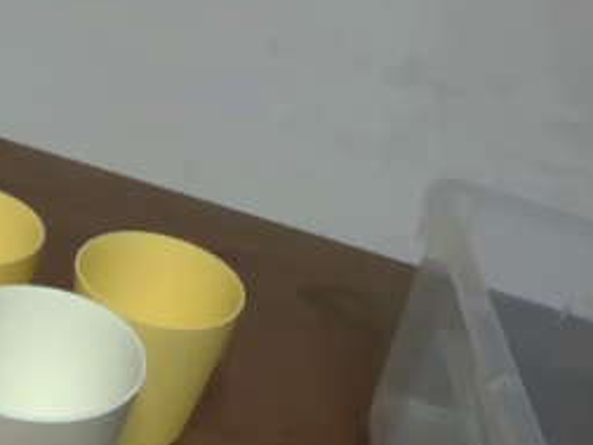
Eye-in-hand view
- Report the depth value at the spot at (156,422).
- 33.1 centimeters
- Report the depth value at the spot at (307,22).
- 57.8 centimeters
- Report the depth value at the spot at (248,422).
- 39.4 centimeters
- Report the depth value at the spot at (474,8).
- 56.8 centimeters
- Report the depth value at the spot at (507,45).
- 57.6 centimeters
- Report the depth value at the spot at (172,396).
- 32.6 centimeters
